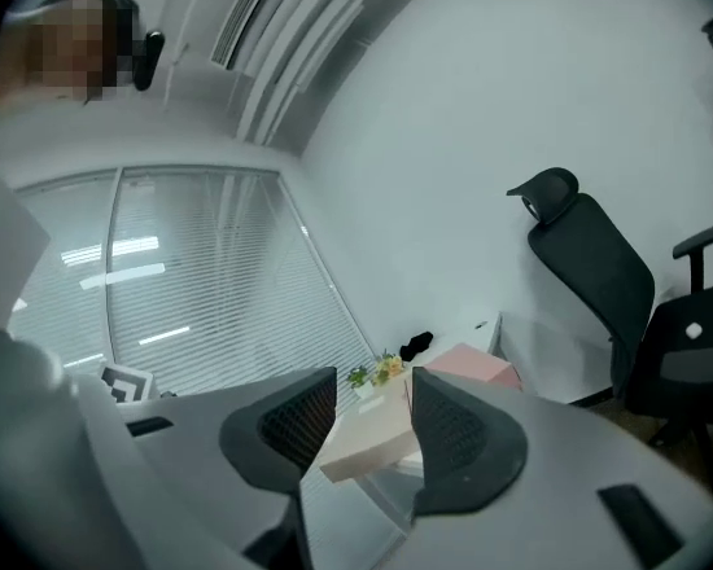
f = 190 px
Which one's further back, the spot at pixel (449,442) or the pink box at (469,363)? Format: JSON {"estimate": "pink box at (469,363)"}
Compare the depth of the spot at pixel (333,296) and the beige box at (367,438); which is closer to the camera? Format: JSON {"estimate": "beige box at (367,438)"}
Could you work out the distance between the pink box at (469,363) and the beige box at (367,438) in centimetres? Format: JSON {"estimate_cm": 30.9}
Find the distance between the spot at pixel (532,349) and the camera. Answer in centimetres. Format: JSON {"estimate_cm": 72.3}
Is the spot at pixel (424,432) nearer to the camera than the spot at pixel (375,272), or the other way round? Format: JSON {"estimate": "spot at pixel (424,432)"}
What's the range from the camera to the spot at pixel (434,362) in centimetres? Format: JSON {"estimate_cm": 60.4}
